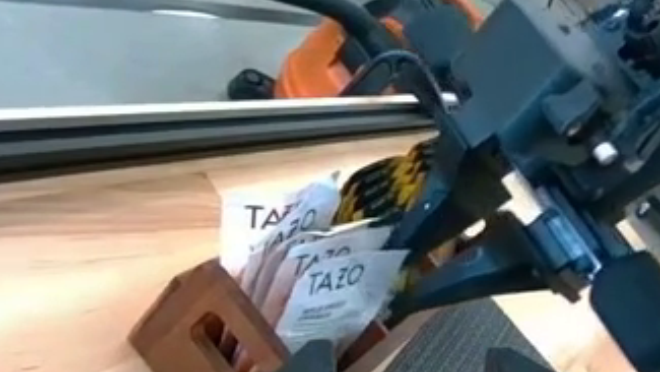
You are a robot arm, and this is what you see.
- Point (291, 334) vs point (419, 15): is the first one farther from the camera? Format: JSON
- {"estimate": false}
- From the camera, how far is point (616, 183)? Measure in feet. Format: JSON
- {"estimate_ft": 0.8}
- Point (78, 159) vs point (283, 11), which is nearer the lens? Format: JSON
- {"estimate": "point (78, 159)"}
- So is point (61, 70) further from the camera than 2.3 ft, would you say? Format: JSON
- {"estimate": true}
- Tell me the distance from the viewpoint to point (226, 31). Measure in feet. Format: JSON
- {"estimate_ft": 7.6}
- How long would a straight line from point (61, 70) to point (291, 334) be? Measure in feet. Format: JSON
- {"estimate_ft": 5.4}
